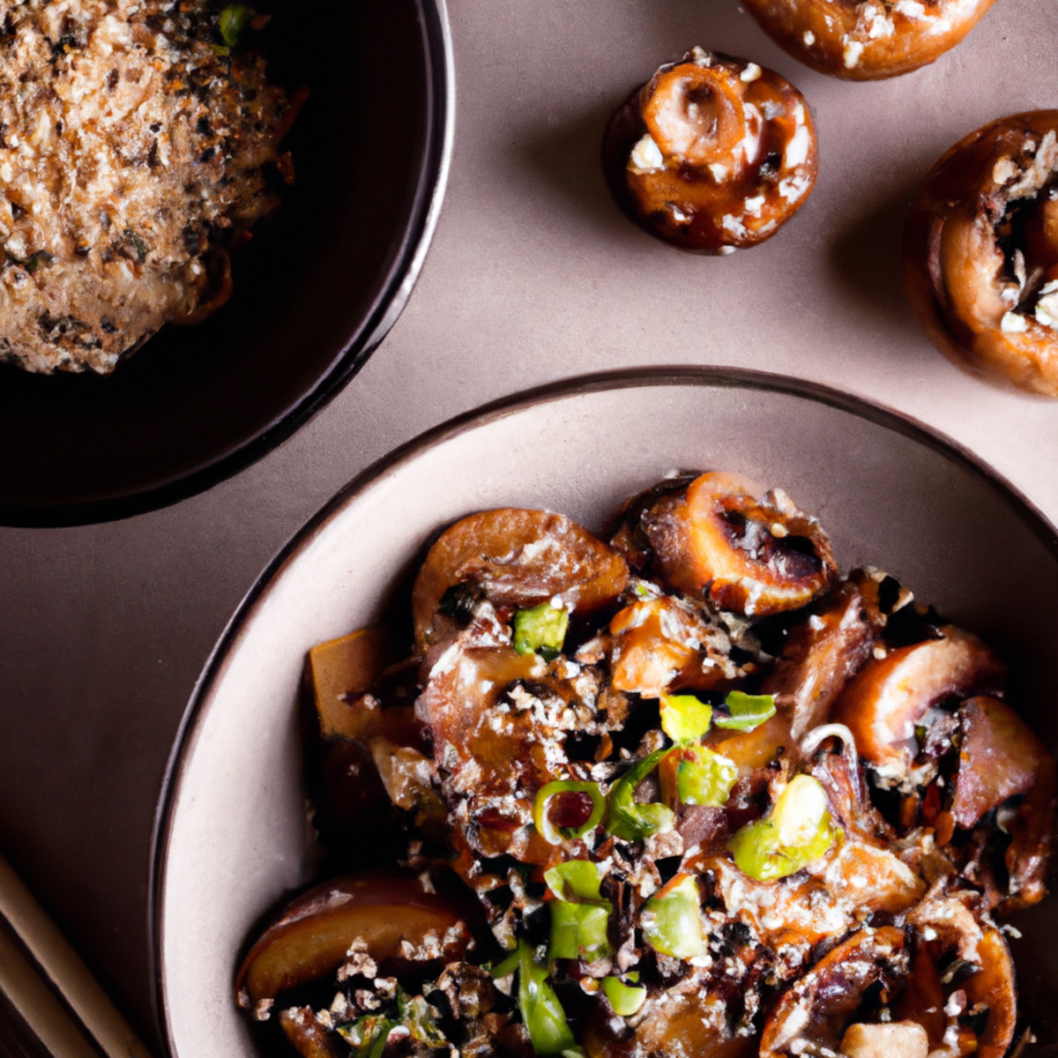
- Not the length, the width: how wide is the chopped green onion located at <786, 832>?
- 1.2 centimetres
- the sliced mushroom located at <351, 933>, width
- 1.8 centimetres
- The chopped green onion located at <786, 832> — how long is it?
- 2.0 centimetres
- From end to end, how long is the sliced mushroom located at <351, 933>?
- 4.1 centimetres
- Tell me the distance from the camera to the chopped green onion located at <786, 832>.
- 25.9 centimetres
